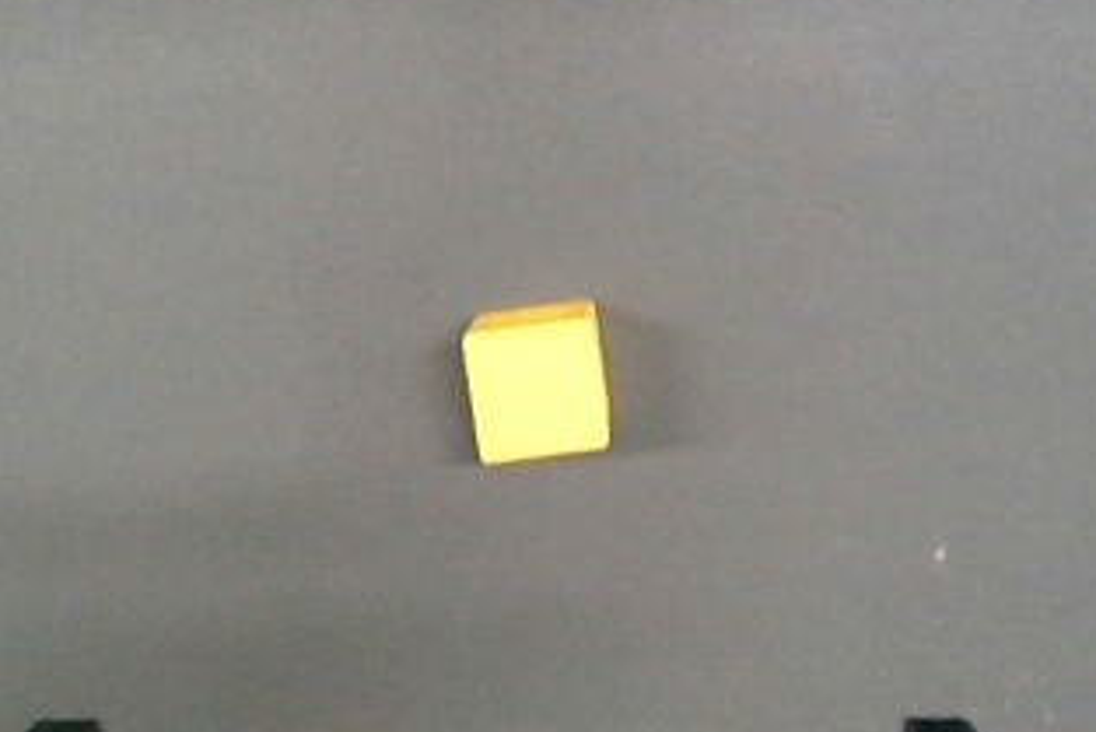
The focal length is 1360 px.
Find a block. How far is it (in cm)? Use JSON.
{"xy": [530, 355], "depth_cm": 51.2}
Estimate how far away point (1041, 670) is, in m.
0.574
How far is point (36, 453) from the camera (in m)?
0.574
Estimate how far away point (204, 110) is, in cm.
55.3
